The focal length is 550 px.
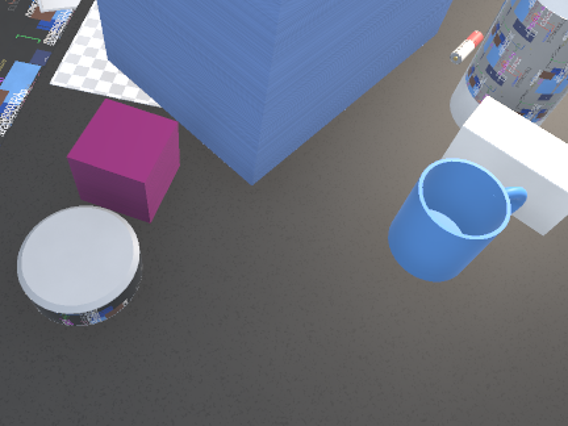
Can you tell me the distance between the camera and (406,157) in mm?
525

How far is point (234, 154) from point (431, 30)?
281 mm

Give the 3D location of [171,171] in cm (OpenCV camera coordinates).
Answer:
(-9.5, -3.5, 46.4)

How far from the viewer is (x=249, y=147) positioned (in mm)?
445

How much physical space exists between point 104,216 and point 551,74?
37.8 centimetres

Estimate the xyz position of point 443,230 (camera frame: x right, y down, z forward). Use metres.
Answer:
(0.114, 0.012, 0.399)

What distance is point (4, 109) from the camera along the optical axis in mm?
1471

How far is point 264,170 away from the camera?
1.586 ft

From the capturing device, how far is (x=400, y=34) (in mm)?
520

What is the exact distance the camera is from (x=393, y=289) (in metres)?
0.455

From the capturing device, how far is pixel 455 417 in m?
0.412

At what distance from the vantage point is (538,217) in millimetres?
489
